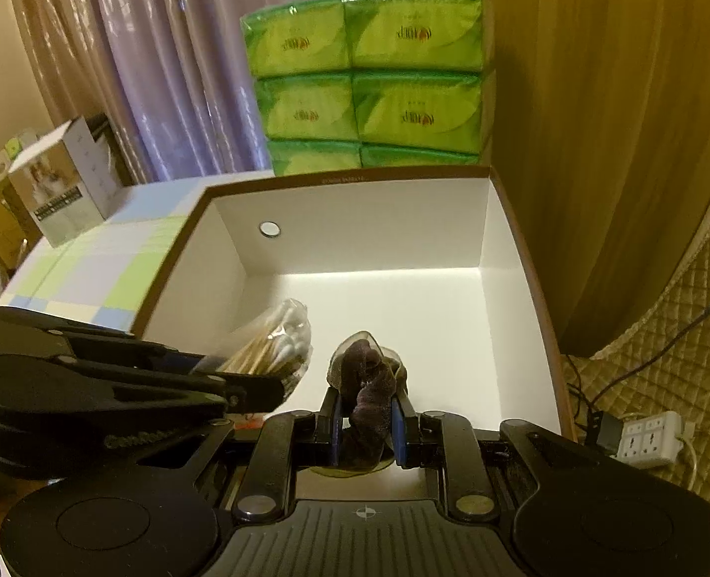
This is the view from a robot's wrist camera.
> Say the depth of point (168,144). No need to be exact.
55 inches
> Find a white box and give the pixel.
(507,273)
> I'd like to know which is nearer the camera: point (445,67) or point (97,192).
point (445,67)
